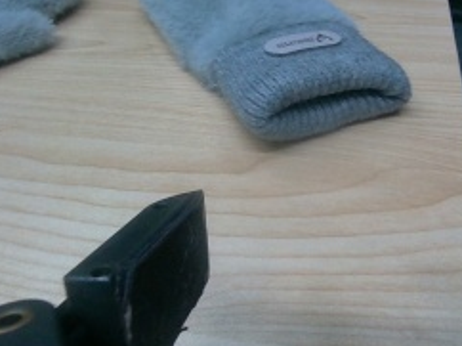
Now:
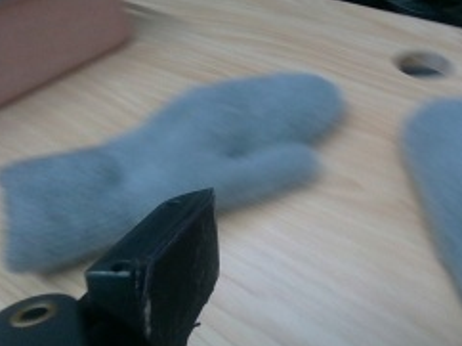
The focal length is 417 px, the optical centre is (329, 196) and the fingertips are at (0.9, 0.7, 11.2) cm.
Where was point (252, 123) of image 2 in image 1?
out of view
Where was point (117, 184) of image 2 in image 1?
out of view
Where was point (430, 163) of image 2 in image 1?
out of view
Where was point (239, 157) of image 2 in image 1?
out of view
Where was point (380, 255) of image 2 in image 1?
[127, 78]
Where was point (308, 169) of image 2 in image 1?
[40, 30]
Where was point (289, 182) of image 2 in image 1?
[21, 46]
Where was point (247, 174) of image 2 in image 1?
out of view
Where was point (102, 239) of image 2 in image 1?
out of view
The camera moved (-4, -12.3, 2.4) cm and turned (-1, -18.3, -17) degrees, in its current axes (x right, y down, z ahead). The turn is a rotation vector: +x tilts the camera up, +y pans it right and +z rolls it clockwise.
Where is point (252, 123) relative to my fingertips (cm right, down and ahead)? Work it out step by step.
Same point in image 1: out of view, so can't triangulate
Estimated depth: about 27.5 cm
Right of the camera = (x - centre x) * depth / focal length = (252 - 329) * 27.5 / 417 = -5.1 cm
Down from the camera = (y - centre y) * depth / focal length = (123 - 196) * 27.5 / 417 = -4.8 cm
From the fingertips = (right, down, depth) - fingertips = (-5.1, -4.8, 27.5) - (0.9, 0.7, 11.2) = (-6.0, -5.5, 16.3) cm
Between the fingers? no
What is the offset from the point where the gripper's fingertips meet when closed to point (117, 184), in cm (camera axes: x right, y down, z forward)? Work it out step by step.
Same point in image 1: out of view, so can't triangulate
Estimated depth: about 23.1 cm
Right of the camera: about -11.9 cm
Down from the camera: about -0.7 cm
From the fingertips = (right, down, depth) - fingertips = (-11.9, -0.7, 23.1) - (0.9, 0.7, 11.2) = (-12.8, -1.4, 11.9) cm
Between the fingers? no
